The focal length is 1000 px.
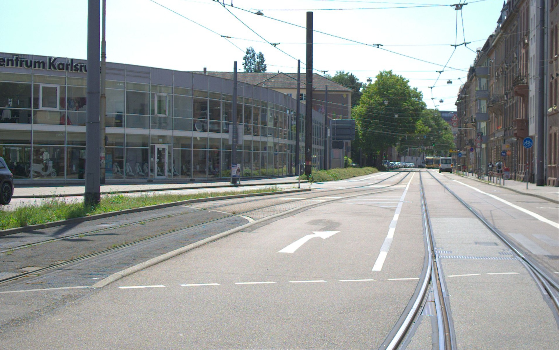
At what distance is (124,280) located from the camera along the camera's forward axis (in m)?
11.9

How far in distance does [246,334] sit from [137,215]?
17.2m

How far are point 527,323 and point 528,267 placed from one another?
18.3ft

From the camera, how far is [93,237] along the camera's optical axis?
62.4 feet

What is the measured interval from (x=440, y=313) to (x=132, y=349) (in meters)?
3.69

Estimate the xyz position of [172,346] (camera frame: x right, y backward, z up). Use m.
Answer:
(-0.87, -8.25, -1.43)

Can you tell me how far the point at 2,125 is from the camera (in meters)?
54.7

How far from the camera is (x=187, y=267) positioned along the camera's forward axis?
547 inches

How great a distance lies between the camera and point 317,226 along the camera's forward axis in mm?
23384

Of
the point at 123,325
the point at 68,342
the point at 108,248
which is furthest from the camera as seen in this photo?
the point at 108,248

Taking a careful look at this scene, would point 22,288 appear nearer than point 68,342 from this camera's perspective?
No

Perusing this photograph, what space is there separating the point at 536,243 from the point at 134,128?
4334 centimetres

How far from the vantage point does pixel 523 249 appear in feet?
60.5

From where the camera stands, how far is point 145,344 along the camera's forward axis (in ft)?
27.1

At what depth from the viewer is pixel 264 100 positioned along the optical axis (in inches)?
3005

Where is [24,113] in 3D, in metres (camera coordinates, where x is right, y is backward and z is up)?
(-14.67, -57.69, 3.33)

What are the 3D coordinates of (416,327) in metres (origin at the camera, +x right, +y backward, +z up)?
(1.30, -9.35, -1.45)

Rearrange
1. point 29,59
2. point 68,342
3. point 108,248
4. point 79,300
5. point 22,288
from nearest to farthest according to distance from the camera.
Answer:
point 68,342, point 79,300, point 22,288, point 108,248, point 29,59

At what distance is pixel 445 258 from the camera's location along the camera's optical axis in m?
16.6

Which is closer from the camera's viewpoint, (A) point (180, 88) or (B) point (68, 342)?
(B) point (68, 342)

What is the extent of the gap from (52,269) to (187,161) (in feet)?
176

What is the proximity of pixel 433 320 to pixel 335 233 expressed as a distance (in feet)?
37.5

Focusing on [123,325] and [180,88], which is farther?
[180,88]
